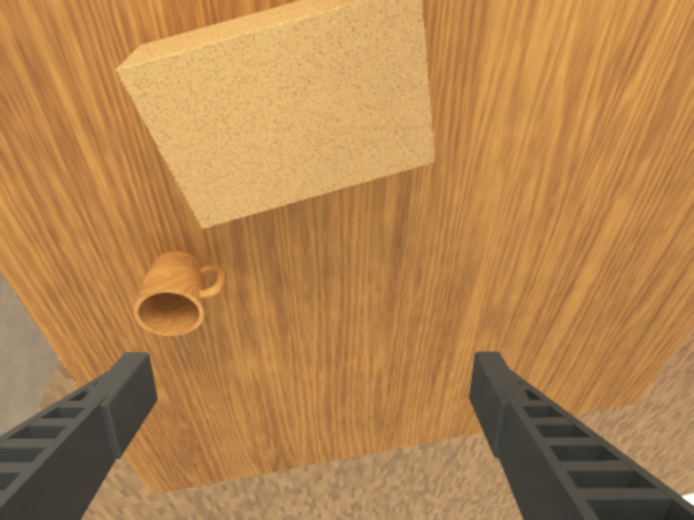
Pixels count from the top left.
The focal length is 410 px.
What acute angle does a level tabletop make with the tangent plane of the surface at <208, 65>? 0 degrees.
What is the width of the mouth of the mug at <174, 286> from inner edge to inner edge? 63 millimeters.
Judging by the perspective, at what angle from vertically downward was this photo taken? 39 degrees.
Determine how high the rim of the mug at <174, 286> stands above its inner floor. 73 millimeters.
